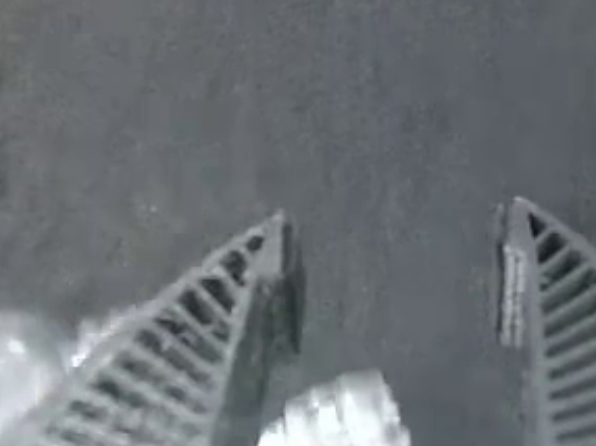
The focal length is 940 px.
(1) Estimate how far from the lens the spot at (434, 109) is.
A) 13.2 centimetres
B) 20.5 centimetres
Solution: B)
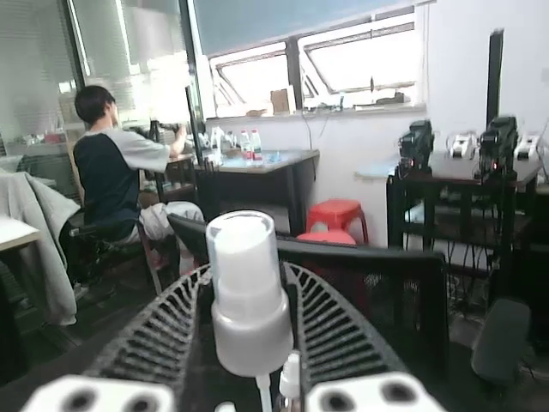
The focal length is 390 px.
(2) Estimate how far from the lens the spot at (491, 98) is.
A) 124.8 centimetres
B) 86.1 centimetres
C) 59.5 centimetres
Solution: A)
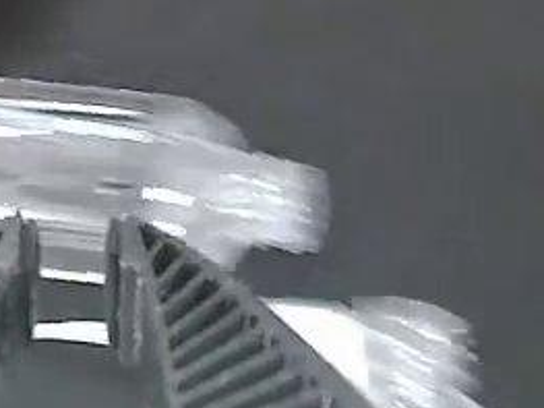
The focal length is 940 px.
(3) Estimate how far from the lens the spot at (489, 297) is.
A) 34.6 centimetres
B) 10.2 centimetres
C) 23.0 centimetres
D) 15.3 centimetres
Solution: C)
